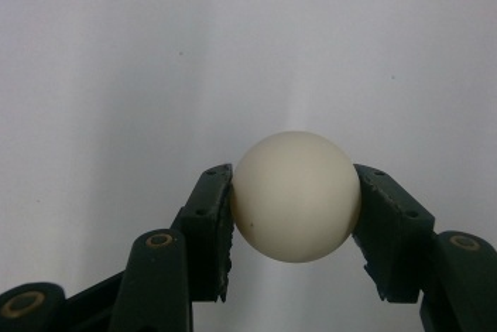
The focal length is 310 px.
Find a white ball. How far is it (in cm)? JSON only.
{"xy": [295, 201], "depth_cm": 7.4}
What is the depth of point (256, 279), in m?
0.192
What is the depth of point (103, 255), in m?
0.195
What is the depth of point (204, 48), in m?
0.185
